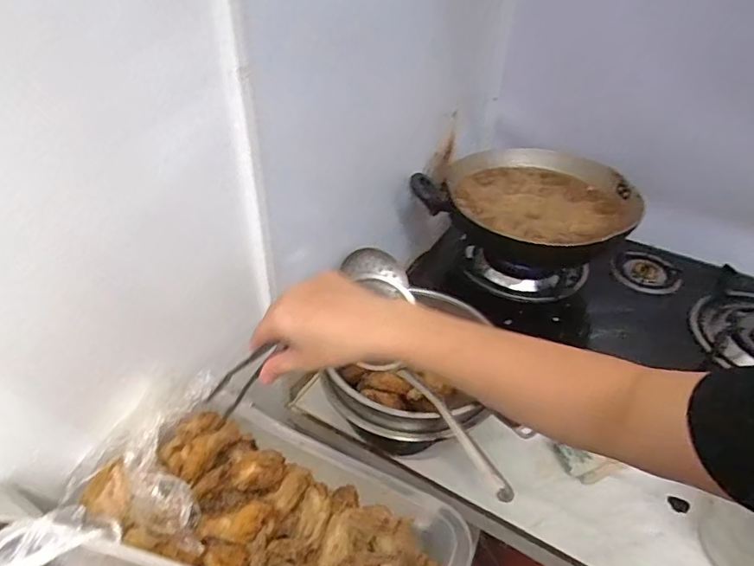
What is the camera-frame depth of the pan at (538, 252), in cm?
91.8
